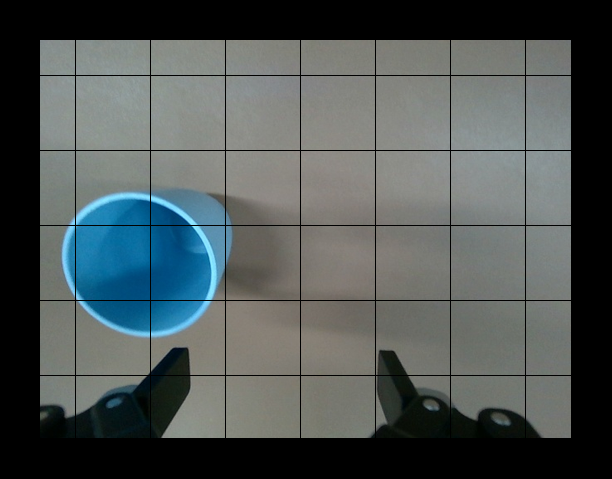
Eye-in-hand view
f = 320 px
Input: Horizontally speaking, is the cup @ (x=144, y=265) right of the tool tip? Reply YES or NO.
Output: NO
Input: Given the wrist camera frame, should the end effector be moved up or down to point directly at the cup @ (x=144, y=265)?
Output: up
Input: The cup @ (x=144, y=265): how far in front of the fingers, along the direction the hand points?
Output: 7.1 cm
